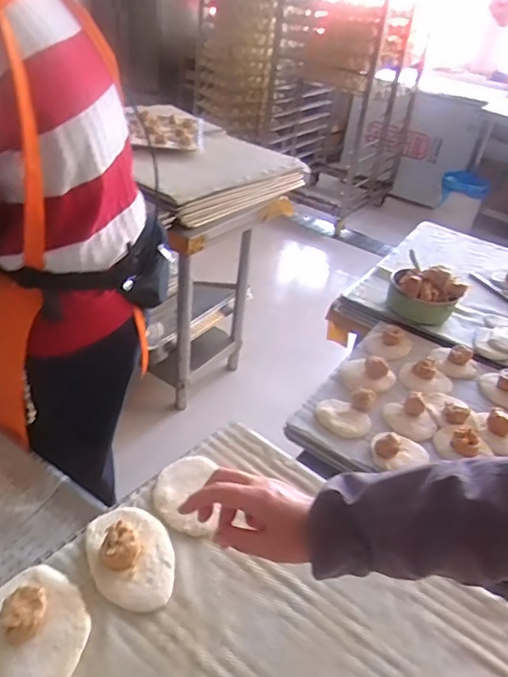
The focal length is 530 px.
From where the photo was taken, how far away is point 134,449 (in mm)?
1842

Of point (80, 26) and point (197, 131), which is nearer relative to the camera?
point (80, 26)

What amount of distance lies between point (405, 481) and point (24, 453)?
0.712 m

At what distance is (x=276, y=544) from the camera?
48.2 centimetres

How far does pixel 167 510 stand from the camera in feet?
1.928

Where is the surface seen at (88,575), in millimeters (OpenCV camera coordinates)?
(-163, 233, 518)

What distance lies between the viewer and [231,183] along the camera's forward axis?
163.3 centimetres

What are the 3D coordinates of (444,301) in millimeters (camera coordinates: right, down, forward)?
(383, -75, 1062)

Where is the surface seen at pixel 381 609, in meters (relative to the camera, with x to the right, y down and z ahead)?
(0.126, 0.269, 0.524)

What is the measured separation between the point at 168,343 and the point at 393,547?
1495mm

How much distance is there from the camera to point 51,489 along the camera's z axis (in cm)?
87.8

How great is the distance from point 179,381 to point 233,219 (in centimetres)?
64.3

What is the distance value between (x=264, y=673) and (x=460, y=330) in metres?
0.810

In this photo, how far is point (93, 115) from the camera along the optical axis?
0.743m

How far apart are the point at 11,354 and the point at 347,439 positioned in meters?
0.561

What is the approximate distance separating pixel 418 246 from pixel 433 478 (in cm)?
106.3

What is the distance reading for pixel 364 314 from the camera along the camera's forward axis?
46.15 inches

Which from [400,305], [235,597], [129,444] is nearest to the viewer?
[235,597]

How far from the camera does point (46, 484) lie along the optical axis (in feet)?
2.903

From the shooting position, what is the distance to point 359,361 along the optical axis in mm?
962

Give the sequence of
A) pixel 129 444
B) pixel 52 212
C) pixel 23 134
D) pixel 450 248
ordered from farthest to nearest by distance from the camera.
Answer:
1. pixel 129 444
2. pixel 450 248
3. pixel 52 212
4. pixel 23 134

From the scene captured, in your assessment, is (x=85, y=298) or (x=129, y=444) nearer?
(x=85, y=298)

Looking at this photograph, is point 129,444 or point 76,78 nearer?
point 76,78
